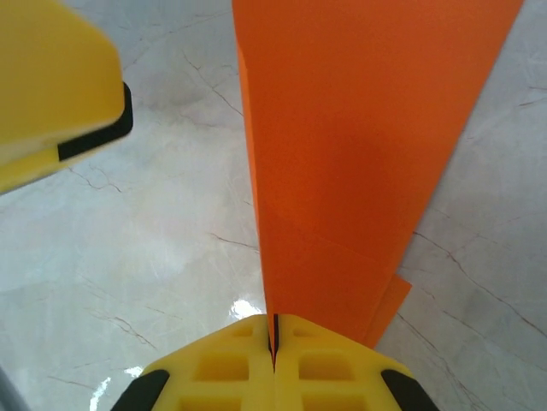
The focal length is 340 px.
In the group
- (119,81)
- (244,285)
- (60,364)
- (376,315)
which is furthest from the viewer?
(60,364)

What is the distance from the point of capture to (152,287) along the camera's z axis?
16.2cm

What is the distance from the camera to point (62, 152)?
0.296ft

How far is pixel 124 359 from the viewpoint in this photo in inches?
6.64

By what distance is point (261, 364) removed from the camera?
64 millimetres

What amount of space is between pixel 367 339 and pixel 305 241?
0.038 m

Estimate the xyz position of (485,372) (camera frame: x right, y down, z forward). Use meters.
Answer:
(0.060, 0.046, 0.092)

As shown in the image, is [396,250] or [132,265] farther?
[132,265]

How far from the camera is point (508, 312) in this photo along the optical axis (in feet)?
0.296

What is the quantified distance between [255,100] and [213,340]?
0.314 feet

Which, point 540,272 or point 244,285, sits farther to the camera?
point 244,285

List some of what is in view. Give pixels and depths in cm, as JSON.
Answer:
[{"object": "paper", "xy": [359, 154], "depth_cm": 11.2}]

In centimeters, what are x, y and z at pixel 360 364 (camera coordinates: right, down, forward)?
(1.7, 3.0, 6.4)

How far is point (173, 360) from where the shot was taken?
0.066m

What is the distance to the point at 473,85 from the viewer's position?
97 mm

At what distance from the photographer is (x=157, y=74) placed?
170mm

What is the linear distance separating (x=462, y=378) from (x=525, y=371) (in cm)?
1.5
